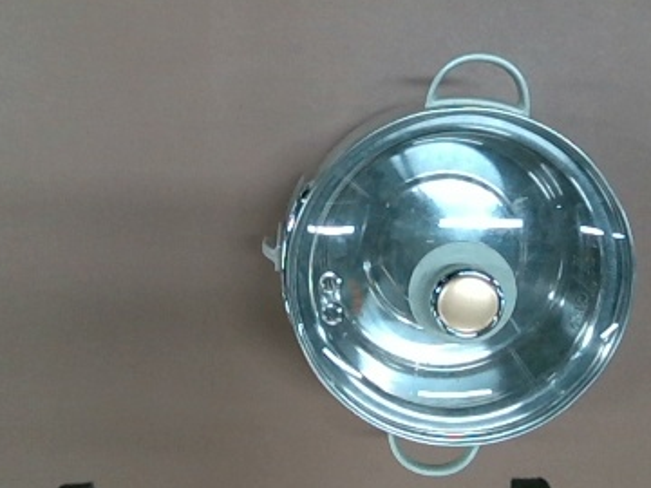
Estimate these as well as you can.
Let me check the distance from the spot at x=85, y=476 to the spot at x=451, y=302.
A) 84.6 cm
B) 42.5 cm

B

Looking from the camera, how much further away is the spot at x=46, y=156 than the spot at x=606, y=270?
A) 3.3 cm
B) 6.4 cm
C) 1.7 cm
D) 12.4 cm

D

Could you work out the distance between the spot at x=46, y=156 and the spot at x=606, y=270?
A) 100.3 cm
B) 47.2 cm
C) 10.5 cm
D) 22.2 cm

B

